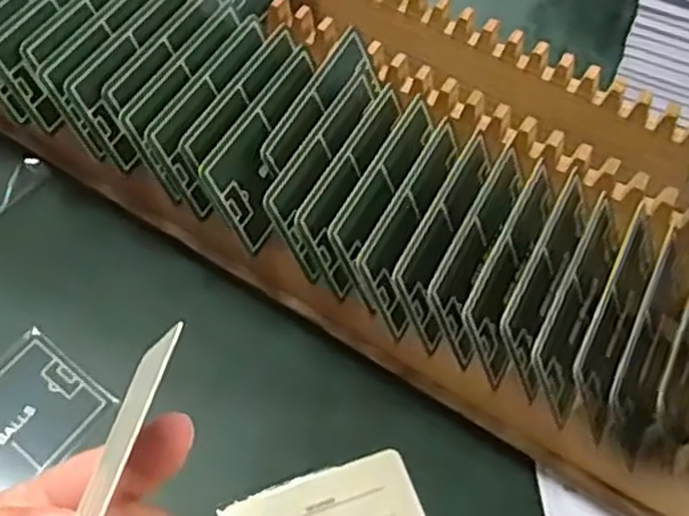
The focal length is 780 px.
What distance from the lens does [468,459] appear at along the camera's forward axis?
0.382m

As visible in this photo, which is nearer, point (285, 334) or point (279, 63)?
point (279, 63)

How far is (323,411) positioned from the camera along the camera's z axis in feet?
1.234

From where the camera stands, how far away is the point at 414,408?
38.8cm

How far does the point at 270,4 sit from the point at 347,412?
20.8 centimetres

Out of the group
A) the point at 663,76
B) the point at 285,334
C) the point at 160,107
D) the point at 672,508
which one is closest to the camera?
the point at 160,107

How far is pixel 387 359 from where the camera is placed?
0.372 metres

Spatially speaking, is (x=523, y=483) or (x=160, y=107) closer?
(x=160, y=107)

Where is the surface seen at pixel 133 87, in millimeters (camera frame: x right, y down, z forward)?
(-90, -73, 316)

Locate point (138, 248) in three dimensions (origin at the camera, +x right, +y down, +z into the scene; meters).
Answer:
(-0.108, -0.006, 0.396)

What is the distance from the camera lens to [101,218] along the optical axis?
39.9 centimetres

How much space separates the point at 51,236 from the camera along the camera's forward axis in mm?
393

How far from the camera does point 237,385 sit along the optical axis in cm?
37.5

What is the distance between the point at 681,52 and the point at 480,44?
0.115 meters

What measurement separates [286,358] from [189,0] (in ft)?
0.580

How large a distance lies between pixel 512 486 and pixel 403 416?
0.057m

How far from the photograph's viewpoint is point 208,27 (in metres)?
0.336

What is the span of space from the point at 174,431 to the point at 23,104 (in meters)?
0.199

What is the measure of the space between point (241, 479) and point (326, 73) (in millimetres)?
184

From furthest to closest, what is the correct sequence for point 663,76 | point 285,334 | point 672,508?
point 663,76 > point 285,334 > point 672,508

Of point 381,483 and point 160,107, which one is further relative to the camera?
point 381,483

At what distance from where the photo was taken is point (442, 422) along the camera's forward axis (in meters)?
0.389

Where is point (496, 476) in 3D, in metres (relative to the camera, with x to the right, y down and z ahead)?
(0.068, 0.099, 0.379)
